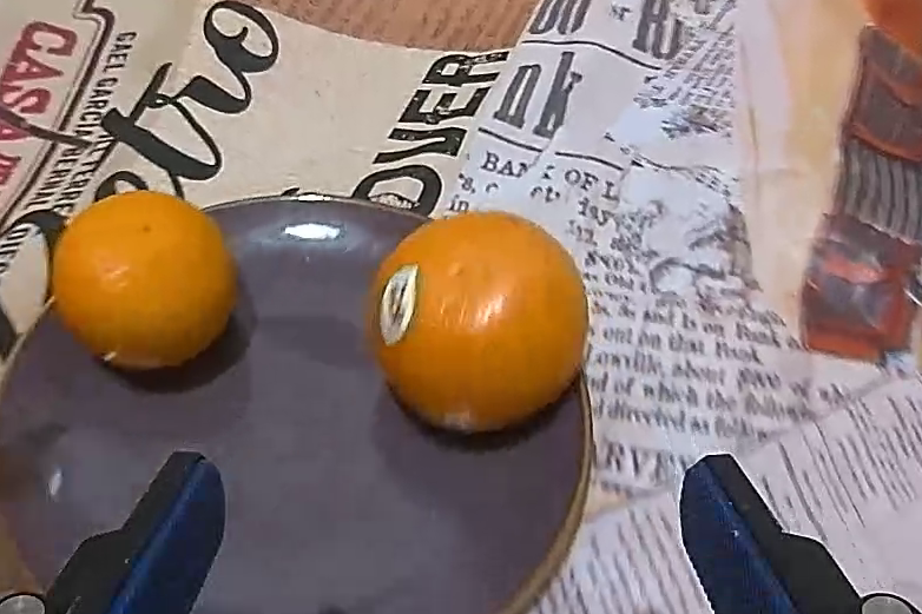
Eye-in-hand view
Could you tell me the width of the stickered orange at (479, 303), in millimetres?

64 mm.

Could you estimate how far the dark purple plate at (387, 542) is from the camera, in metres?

0.205 m.

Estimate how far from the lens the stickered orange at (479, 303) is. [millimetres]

204 mm.

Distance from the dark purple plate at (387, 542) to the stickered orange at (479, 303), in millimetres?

75 mm.

